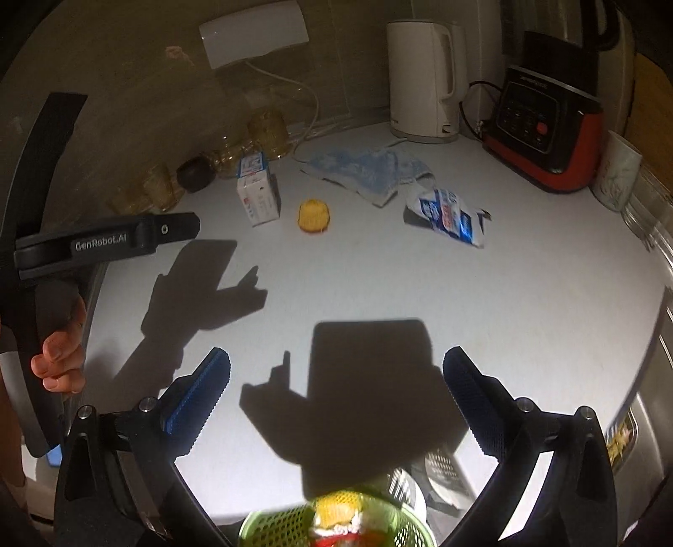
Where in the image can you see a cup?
[616,177]

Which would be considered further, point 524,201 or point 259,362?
point 524,201

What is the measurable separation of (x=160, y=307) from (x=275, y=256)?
16.7 centimetres

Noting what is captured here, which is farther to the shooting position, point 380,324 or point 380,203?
point 380,203

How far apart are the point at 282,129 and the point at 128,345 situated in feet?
1.48

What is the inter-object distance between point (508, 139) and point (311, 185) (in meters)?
0.35

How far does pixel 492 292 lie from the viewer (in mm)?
220

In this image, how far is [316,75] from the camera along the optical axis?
1.385 feet

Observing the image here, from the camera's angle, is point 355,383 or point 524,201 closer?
point 355,383

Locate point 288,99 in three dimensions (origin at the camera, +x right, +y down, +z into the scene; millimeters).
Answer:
(-99, -373, 444)

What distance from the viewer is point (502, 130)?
13.09 inches

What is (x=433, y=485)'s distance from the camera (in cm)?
13.0

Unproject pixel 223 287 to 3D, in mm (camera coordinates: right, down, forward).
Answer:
(-129, 11, 278)

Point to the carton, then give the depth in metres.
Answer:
(258, 194), 0.302 metres

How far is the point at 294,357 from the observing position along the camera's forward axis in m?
0.21

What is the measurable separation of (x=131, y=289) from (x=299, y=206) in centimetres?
29.5

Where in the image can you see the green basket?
[274, 525]

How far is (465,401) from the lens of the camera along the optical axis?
8.1 cm

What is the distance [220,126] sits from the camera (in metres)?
0.43

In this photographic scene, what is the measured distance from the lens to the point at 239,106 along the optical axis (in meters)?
0.41
